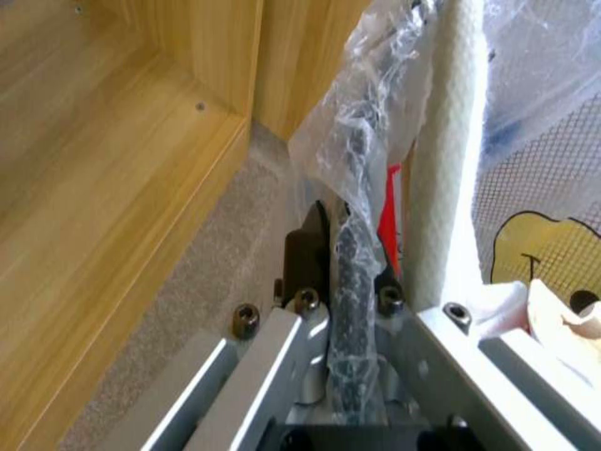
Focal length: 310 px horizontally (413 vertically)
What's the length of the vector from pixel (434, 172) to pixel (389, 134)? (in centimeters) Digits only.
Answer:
2.2
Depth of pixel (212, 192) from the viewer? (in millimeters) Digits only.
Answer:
525
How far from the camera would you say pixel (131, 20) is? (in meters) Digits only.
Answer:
0.540
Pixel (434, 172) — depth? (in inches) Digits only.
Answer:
4.0
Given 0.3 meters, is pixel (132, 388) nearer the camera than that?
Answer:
no
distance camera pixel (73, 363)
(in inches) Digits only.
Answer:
13.8
